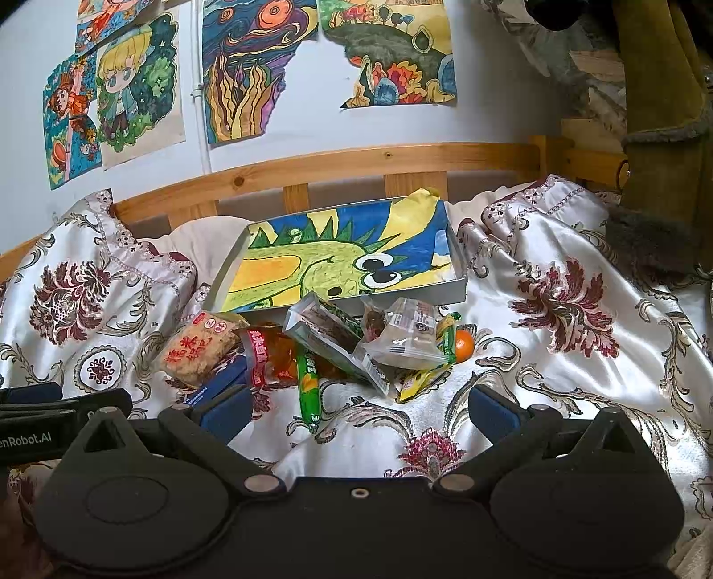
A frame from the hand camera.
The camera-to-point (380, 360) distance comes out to 0.235 meters.
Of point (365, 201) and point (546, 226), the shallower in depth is point (546, 226).
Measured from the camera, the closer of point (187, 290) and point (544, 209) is point (544, 209).
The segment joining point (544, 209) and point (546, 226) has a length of 0.079 meters.
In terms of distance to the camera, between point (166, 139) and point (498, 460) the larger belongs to point (166, 139).
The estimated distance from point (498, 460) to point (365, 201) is 0.542 meters.
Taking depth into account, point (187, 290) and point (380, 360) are 0.394 meters apart.
